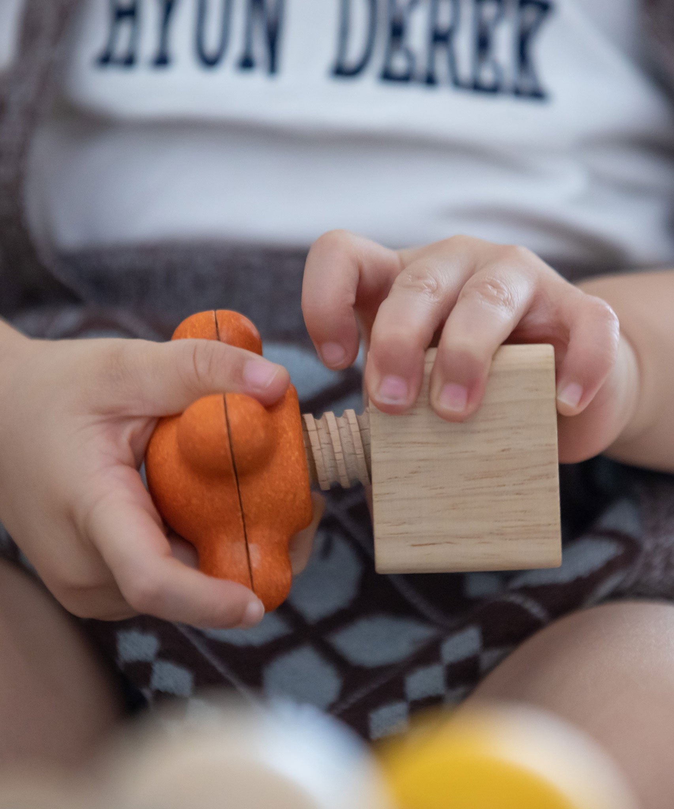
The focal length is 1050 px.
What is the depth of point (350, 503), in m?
0.297
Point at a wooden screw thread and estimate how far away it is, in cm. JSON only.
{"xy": [337, 449], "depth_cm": 21.3}
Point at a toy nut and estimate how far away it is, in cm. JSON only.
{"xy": [233, 473], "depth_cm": 19.8}
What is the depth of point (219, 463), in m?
0.195
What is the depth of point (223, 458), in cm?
19.5
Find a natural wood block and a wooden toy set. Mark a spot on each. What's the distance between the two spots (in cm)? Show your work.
Natural wood block: pixel (472, 476), depth ≈ 21.1 cm
Wooden toy set: pixel (401, 460), depth ≈ 21.2 cm
Gap in the image plane ≈ 1.4 cm
Depth gap = 21.2 - 21.1 = 0.1 cm
Total distance = √(gap in the image plane² + depth gap²) = √(1.4² + 0.1²) = 1.4 cm
